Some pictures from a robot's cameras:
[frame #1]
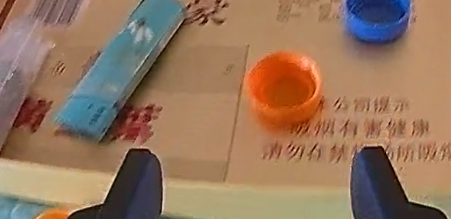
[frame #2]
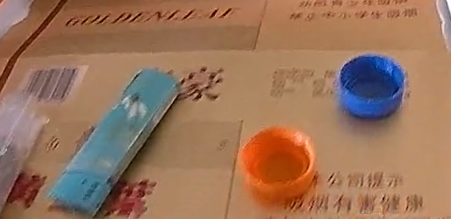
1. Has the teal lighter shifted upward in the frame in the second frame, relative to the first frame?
no
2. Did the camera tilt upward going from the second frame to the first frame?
no
